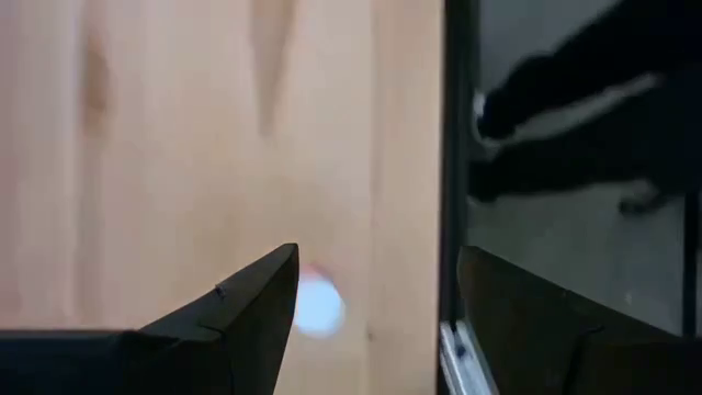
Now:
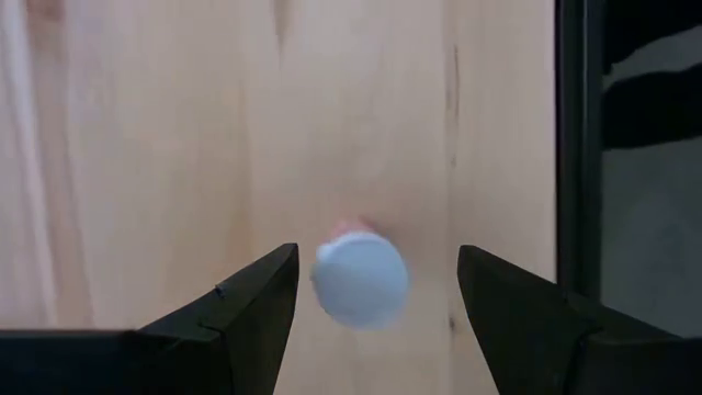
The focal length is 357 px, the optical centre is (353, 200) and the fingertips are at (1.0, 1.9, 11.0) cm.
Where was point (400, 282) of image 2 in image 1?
[338, 305]
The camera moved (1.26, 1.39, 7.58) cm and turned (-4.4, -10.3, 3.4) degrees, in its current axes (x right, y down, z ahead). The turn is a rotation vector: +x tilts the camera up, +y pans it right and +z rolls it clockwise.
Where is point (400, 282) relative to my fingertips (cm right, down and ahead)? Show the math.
Same point in image 1: (338, 305)
Lens distortion: small
Corrected for the turn = (338, 305) rotated by (4.4, 10.3, -3.4) degrees = (408, 275)
Parallax in x = 408 - 400 = 8 px, too small to triangulate
Depth by eye ≈ 10.0 cm
Right of the camera = (x - centre x) * depth / focal length = (400 - 353) * 10.0 / 357 = 1.3 cm
Down from the camera = (y - centre y) * depth / focal length = (282 - 200) * 10.0 / 357 = 2.3 cm
From the fingertips = (right, down, depth) - fingertips = (1.3, 2.3, 10.0) - (1.0, 1.9, 11.0) = (0.3, 0.4, -1.0) cm
Between the fingers? yes
